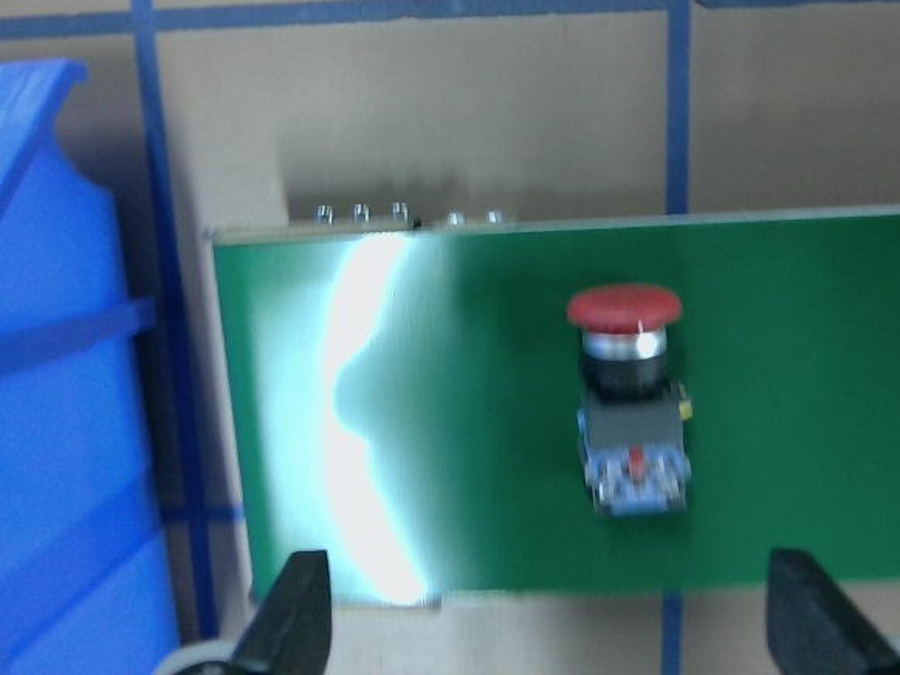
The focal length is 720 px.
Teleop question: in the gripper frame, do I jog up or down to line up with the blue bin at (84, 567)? down
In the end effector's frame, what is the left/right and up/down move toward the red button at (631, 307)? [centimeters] right: 3.5 cm, up: 4.5 cm
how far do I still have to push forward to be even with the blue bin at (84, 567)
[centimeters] 12.4 cm
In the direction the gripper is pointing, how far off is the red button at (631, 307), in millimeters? 108 mm
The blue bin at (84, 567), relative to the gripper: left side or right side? left
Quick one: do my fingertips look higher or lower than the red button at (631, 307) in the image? lower
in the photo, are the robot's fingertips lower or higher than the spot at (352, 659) higher
